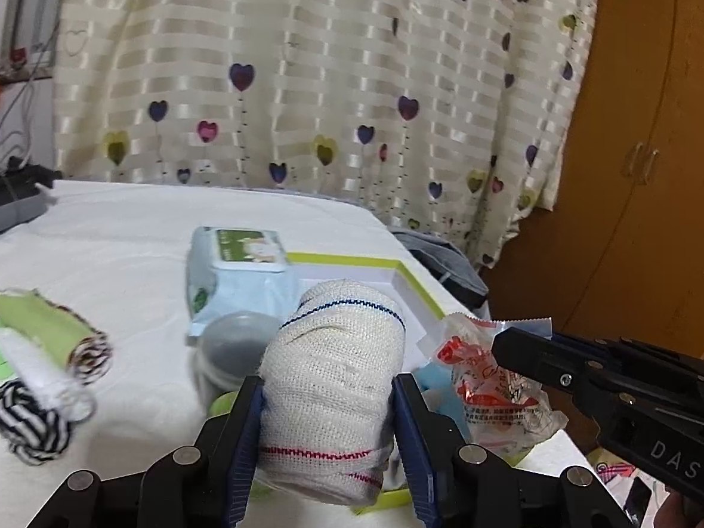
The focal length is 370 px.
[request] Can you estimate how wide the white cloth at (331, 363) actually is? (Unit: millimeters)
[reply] 38 mm
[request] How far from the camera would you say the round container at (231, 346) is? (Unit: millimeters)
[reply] 236 mm
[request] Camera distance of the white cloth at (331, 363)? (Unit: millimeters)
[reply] 107 mm
